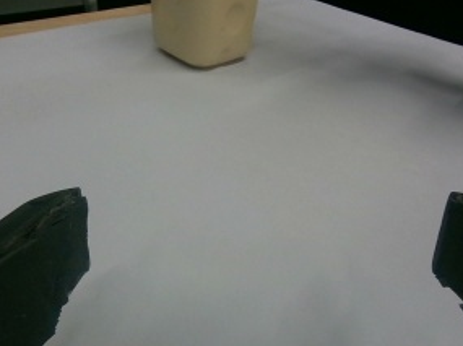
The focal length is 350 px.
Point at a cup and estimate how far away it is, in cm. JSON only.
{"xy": [205, 28], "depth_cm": 31.6}
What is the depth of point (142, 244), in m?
0.18
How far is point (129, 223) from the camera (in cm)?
19.0
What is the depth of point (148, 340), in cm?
14.4
